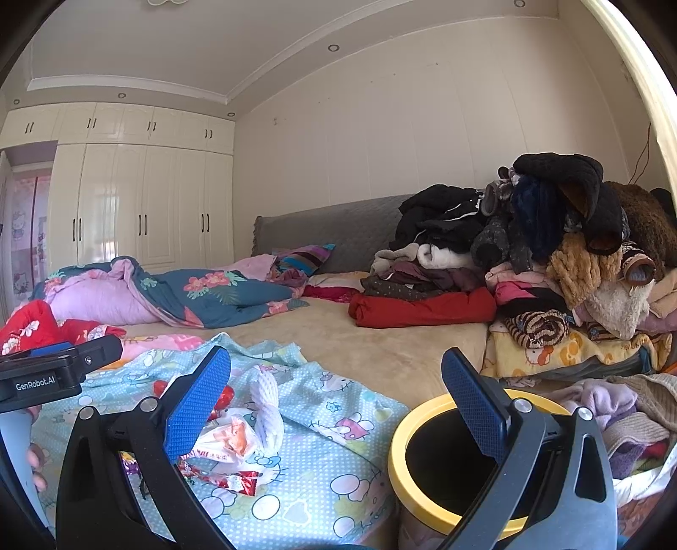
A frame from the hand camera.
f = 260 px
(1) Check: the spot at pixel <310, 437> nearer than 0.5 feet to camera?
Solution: no
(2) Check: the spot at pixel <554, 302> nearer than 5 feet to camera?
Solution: yes
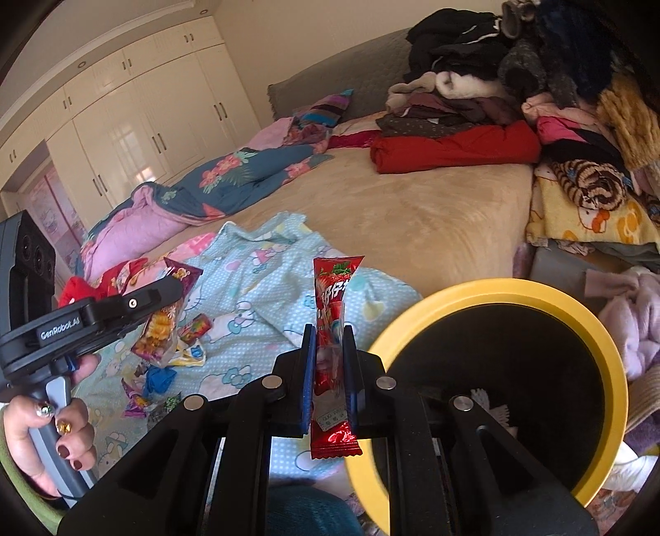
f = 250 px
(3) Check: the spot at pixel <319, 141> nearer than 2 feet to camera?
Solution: no
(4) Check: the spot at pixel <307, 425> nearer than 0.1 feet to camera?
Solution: no
